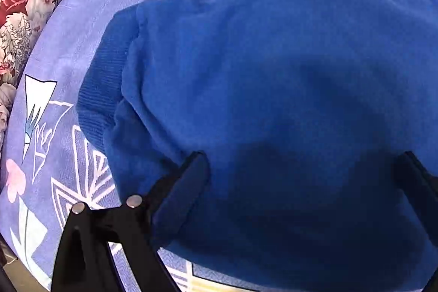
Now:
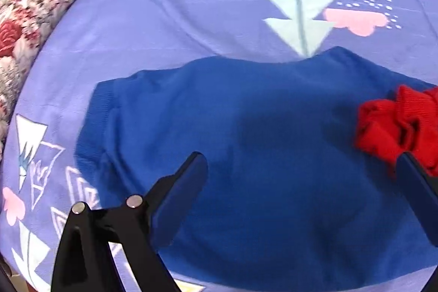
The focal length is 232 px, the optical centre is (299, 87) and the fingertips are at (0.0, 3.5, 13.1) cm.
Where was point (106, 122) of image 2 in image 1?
[125, 58]
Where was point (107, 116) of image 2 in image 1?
[126, 51]
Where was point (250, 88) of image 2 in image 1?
[331, 8]
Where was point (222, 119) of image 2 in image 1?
[294, 48]
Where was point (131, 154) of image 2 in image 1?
[160, 100]
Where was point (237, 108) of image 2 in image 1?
[316, 32]
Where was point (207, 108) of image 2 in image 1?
[275, 29]
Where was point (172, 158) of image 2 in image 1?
[222, 101]
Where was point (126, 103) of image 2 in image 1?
[156, 29]
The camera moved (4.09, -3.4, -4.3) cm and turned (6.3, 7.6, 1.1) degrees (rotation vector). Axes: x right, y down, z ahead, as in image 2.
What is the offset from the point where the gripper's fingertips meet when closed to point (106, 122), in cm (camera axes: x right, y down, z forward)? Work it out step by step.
In image 1: (125, 58)
Lens distortion: too large to triangulate
Estimated depth ≈ 13.3 cm
Right of the camera ≈ -15.1 cm
Down from the camera ≈ 2.7 cm
Offset = (right, down, depth) − fingertips = (-15.1, 2.7, 13.3) − (0.0, 3.5, 13.1) = (-15.1, -0.8, 0.2) cm
Would the fingertips close on that exact spot? no
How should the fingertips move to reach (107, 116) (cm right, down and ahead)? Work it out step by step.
In image 1: (126, 51)
Lens distortion: too large to triangulate
Estimated depth ≈ 13.5 cm
Right of the camera ≈ -15.3 cm
Down from the camera ≈ 2.3 cm
Offset = (right, down, depth) − fingertips = (-15.3, 2.3, 13.5) − (0.0, 3.5, 13.1) = (-15.3, -1.2, 0.4) cm
Would the fingertips close on that exact spot? no
